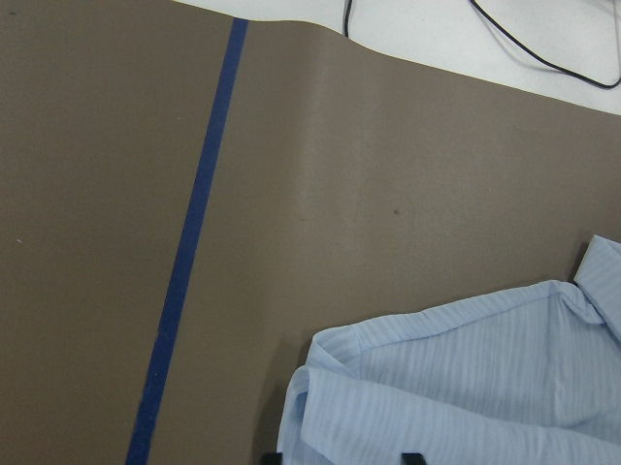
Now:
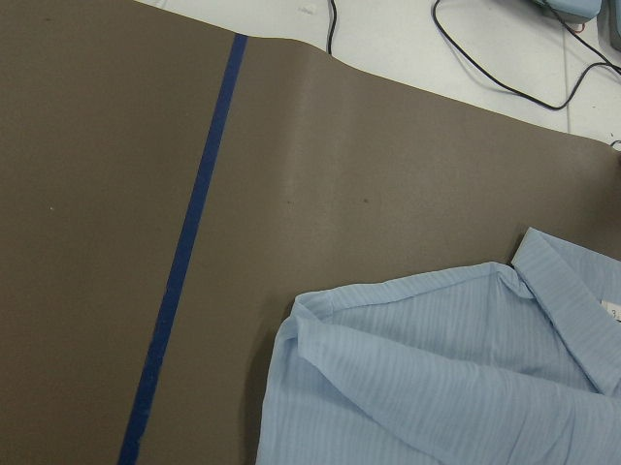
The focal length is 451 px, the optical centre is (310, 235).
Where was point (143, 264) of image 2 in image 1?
[129, 305]
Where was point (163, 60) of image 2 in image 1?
[149, 54]
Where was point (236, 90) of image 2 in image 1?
[236, 86]
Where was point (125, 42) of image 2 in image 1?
[104, 35]
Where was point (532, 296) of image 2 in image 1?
[601, 321]
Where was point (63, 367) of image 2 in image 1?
[36, 437]
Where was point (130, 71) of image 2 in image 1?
[110, 69]
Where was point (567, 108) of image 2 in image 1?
[619, 85]
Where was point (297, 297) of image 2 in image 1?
[315, 337]
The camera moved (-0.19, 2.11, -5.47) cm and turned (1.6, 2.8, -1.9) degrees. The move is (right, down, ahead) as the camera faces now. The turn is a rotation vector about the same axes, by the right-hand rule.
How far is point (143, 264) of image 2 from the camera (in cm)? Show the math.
Same point in image 1: (129, 305)
Lens distortion: small
Without the rotation = (129, 305) rotated by (-1.6, -2.8, 1.9) degrees = (99, 313)
Parallax in y = 313 - 264 = 49 px
Pixels from centre = 313 - 235 = 78 px
Depth = (focal length × move down - pixels from centre × move ahead) / parallax = (451 × 2.11 - 78 × (-5.47)) / 49 = (951.61 - (-426.66)) / 49 = 1378.27 / 49 = 28.1 cm
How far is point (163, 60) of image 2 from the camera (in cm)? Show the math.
Same point in image 1: (149, 54)
Lens distortion: small
Without the rotation = (149, 54) rotated by (-1.6, -2.8, 1.9) degrees = (132, 60)
Parallax in x = 132 - 163 = -31 px
Pixels from centre = 132 - 310 = -178 px
Depth = (focal length × move right - pixels from centre × move ahead) / parallax = (451 × (-0.19) - (-178) × (-5.47)) / (-31) = (-85.69 - 973.66) / (-31) = -1059.35 / (-31) = 34.2 cm
